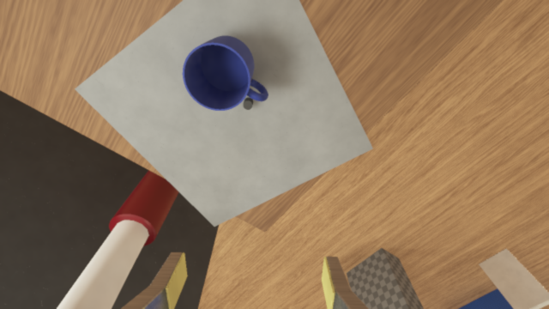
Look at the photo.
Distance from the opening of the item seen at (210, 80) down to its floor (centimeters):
7.6 cm
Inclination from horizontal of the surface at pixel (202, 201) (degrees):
0 degrees
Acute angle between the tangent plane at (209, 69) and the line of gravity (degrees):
90 degrees
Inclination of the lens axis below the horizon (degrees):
60 degrees
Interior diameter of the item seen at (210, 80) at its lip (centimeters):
7.4 cm
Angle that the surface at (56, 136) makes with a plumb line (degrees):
0 degrees
